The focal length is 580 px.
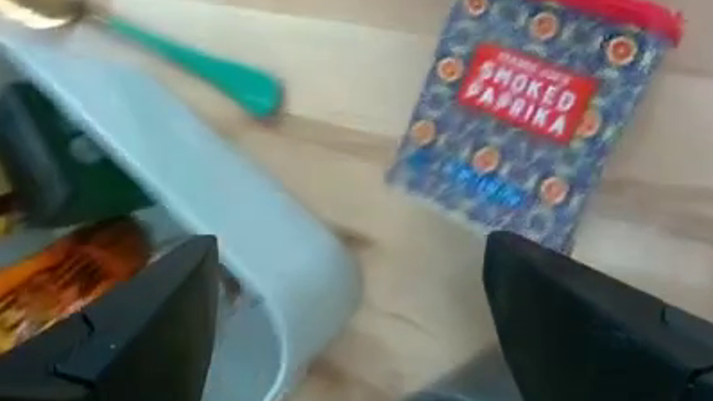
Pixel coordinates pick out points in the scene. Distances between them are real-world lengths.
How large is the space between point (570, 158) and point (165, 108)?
0.594ft

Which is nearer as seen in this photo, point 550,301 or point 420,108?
point 550,301

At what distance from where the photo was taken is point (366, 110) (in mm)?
252

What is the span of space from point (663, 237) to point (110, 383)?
0.203 m

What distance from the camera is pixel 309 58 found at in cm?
25.9

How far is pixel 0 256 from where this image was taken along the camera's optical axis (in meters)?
0.253

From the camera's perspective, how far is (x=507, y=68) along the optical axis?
0.184 m

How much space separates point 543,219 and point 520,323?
0.094 m

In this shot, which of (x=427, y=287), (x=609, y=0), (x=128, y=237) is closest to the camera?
(x=609, y=0)

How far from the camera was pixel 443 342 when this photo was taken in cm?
25.2

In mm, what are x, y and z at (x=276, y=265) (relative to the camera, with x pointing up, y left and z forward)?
(-23, 29, 209)

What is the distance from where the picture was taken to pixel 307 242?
0.241 metres

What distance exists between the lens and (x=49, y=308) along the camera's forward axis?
0.254m

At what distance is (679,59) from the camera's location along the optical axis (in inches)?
8.00

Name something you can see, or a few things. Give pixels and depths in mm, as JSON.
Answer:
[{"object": "teal-handled spoon", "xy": [126, 27], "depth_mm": 297}]

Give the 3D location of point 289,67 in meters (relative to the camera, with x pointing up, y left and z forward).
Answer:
(0.061, 0.031, 0.263)

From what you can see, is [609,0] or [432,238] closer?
[609,0]

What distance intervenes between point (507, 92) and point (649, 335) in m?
0.125
